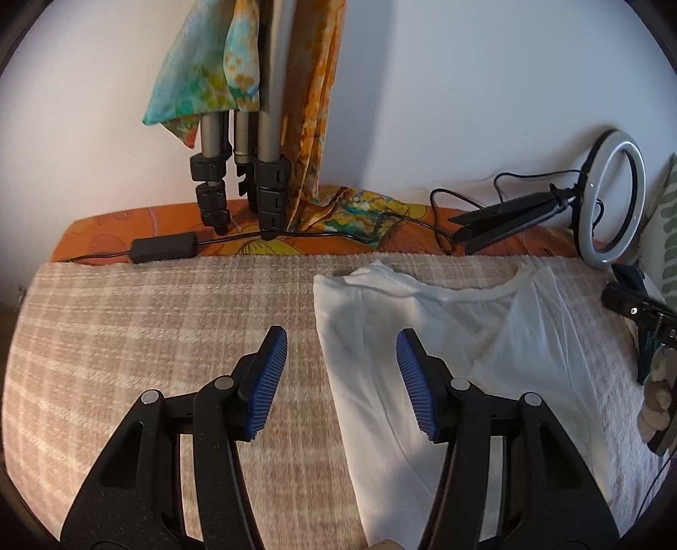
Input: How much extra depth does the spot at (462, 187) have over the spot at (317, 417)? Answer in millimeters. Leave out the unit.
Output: 158
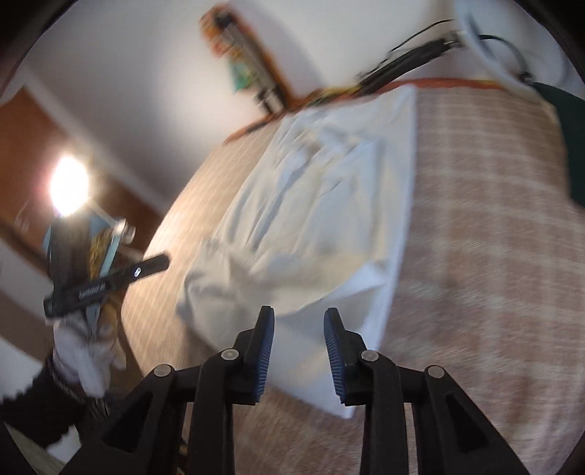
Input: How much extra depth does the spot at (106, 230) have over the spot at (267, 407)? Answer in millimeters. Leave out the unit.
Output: 518
